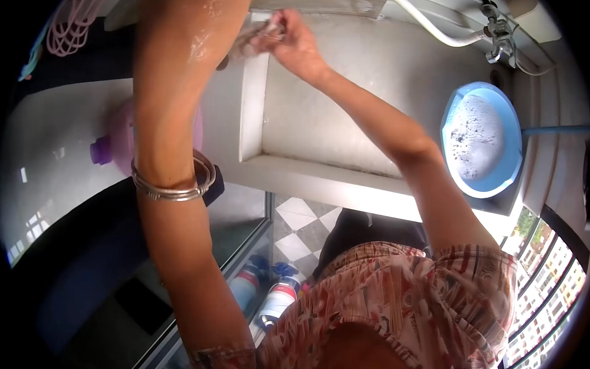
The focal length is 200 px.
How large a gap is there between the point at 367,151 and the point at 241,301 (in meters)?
1.91

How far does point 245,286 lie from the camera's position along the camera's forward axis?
1756 millimetres

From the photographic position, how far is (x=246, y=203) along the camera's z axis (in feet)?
5.98

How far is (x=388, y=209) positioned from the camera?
0.37 m

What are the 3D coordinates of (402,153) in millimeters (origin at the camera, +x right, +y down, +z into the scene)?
(141, -40, 226)

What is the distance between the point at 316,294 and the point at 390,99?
1.529ft

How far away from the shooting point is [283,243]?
1.83 metres

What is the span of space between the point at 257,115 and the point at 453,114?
489 mm

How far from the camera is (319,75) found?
234 mm

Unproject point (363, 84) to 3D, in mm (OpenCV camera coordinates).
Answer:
(175, -255, 433)

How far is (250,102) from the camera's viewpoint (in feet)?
1.48

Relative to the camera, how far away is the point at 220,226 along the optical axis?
7.234 ft

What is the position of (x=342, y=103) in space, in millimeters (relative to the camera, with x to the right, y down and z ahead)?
(67, -113, 252)

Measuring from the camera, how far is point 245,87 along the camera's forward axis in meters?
0.40

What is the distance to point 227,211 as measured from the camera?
2.02 meters
